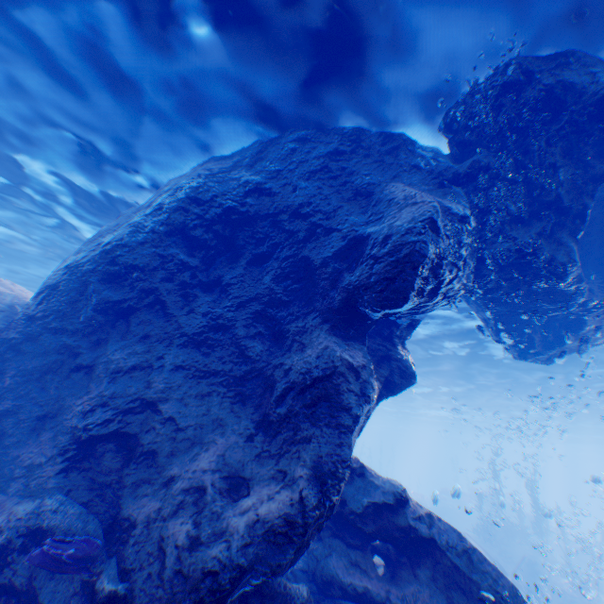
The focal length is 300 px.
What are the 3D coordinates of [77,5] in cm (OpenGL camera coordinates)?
(-444, 588, -598)

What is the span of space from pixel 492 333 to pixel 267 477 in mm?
8254

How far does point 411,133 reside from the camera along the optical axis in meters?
7.27

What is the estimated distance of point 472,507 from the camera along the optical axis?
32656 millimetres

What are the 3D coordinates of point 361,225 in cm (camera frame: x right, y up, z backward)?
(128, 165, -647)

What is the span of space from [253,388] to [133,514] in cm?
265

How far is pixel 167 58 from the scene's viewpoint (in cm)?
661

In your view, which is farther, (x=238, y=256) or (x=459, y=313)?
(x=459, y=313)

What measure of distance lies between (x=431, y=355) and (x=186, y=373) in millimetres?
19094

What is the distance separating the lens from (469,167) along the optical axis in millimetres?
6555

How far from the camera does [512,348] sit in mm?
10219

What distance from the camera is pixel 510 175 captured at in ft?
21.4

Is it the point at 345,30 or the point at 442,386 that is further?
the point at 442,386

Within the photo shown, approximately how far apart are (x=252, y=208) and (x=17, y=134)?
26.8 ft

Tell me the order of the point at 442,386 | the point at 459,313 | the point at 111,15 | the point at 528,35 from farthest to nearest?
the point at 442,386 > the point at 459,313 > the point at 111,15 > the point at 528,35

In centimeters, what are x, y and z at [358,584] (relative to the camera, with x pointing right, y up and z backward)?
(99, -501, -535)

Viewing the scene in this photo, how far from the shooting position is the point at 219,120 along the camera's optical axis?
7723mm

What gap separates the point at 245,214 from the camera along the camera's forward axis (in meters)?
7.23

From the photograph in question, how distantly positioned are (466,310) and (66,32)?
16.6m

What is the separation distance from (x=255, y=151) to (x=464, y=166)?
197 inches

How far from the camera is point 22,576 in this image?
432 centimetres

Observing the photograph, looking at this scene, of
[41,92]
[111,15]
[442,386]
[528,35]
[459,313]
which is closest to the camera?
[528,35]
